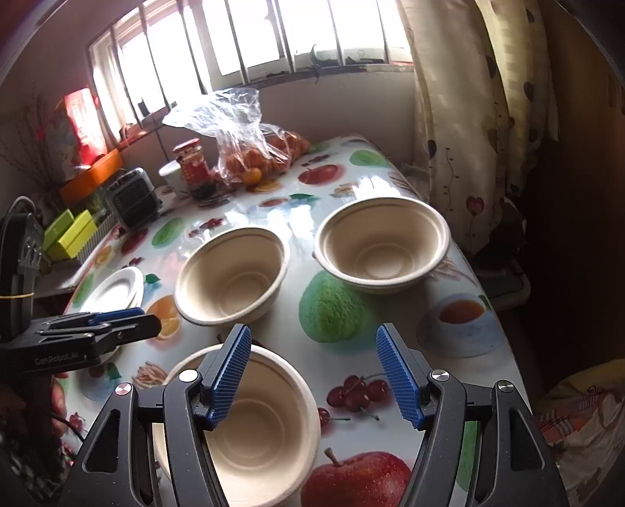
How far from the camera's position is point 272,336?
0.227 m

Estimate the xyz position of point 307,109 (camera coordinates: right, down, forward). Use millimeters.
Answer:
(-13, -445, 583)

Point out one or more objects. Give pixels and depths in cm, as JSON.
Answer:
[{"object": "curtain", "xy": [468, 116], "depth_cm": 32.3}]

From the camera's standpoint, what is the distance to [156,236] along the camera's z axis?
0.425 m

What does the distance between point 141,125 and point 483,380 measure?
3.418 ft

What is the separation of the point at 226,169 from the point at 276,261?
0.343 m

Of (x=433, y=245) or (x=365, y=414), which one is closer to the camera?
(x=365, y=414)

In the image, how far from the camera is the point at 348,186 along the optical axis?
1.290ft

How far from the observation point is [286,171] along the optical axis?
0.506 meters

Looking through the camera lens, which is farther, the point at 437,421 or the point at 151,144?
the point at 151,144

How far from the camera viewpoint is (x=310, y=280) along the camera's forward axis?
0.878 feet

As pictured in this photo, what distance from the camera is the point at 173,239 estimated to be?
39.8 centimetres

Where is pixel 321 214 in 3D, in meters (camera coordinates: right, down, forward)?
(0.014, -0.076, 0.354)

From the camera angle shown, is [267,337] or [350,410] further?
[267,337]

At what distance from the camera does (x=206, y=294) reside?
257 millimetres

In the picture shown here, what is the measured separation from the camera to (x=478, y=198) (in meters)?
0.396

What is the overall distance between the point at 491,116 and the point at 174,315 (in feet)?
2.042

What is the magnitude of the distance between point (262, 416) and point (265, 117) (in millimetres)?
706
